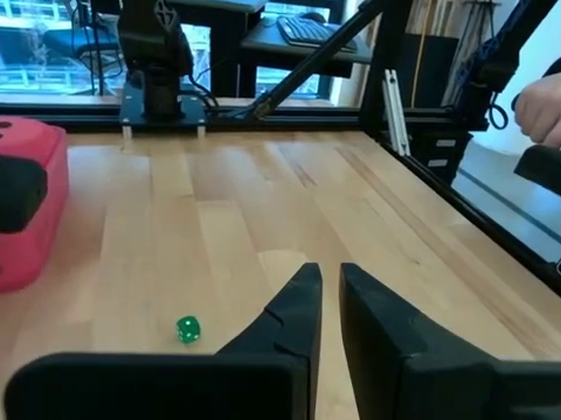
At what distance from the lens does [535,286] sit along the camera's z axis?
0.384 meters

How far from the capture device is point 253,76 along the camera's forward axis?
1.100 m

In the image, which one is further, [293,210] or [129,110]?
[129,110]

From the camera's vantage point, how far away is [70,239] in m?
0.366

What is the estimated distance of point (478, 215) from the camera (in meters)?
0.486

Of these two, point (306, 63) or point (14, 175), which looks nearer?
point (14, 175)

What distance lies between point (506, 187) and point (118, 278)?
9.281ft

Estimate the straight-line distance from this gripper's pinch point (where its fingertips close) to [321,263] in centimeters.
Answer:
27.2

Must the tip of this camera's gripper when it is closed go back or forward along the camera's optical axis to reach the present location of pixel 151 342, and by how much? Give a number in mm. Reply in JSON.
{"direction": "forward", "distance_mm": 171}

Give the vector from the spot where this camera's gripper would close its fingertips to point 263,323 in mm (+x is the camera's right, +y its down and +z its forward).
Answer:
(-16, 1, -41)

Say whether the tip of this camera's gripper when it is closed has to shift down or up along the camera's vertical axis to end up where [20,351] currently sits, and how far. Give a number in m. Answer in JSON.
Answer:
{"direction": "down", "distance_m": 0.078}

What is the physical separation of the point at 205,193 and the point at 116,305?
19.2 centimetres

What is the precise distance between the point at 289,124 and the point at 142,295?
43.6 centimetres

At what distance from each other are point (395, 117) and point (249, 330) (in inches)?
25.47

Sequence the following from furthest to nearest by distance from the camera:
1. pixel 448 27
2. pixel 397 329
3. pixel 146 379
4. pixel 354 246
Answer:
pixel 448 27 → pixel 354 246 → pixel 397 329 → pixel 146 379

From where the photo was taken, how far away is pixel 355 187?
523 millimetres

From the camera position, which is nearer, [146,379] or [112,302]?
[146,379]

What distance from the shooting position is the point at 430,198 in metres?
0.518

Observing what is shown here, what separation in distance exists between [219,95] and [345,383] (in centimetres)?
99.7

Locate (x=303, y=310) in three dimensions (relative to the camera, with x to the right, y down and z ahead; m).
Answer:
(0.005, 0.020, 0.074)

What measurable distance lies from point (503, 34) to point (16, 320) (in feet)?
2.833

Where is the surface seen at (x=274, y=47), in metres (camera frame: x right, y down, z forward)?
(-0.017, -0.435, 1.009)

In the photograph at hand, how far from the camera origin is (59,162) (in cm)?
38.5

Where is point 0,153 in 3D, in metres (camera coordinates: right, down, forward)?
(-0.243, -0.049, 0.331)

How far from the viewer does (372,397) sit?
7.4cm

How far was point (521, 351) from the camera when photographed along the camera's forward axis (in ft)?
1.008

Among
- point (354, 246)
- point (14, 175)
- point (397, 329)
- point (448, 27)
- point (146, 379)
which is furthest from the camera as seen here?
point (448, 27)
